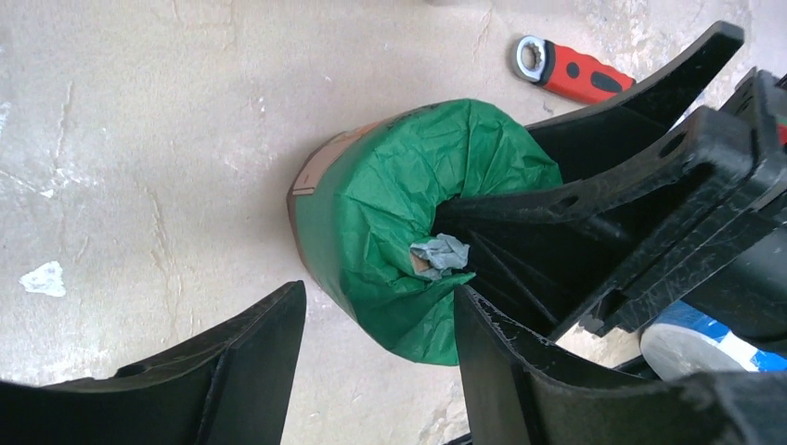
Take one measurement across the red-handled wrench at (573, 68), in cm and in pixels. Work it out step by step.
Actual size ≈ 3.6 cm
Endpoints: (562, 96), (579, 53)
Size in the image = √((579 - 562)² + (96 - 53)²) = 46 px
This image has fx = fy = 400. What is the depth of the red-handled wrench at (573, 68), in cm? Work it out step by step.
Depth = focal length · actual size / size in the image = 400 · 3.6 / 46 = 31.3 cm
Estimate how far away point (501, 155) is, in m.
0.164
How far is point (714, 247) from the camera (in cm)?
11.2
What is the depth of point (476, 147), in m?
0.163
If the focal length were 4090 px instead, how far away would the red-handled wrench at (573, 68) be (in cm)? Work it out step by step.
Depth = focal length · actual size / size in the image = 4090 · 3.6 / 46 = 320.1 cm
